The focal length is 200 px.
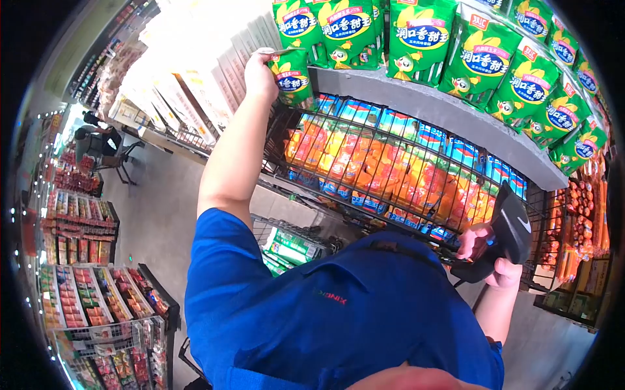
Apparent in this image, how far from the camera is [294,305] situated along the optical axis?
7.44 inches

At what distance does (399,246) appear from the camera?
0.36m

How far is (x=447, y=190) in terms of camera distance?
421mm

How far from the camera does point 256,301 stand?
0.586 ft

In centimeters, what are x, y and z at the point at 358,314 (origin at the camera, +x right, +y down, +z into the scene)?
(4.6, 11.8, 19.2)

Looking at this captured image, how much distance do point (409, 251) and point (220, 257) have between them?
1.033ft

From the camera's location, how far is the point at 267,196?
4.962 ft

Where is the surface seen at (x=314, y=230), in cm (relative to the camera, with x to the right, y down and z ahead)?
(-1.1, 16.2, 130.5)

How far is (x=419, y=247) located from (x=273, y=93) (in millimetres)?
403

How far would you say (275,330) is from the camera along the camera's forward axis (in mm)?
156

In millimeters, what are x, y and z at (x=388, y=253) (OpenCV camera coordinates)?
(128, 84, 331)

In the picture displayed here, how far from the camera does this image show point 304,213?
1.46 m

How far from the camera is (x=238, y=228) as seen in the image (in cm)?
24.5

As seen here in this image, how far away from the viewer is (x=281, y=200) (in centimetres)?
152.4

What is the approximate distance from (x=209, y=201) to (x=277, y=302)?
0.19 metres
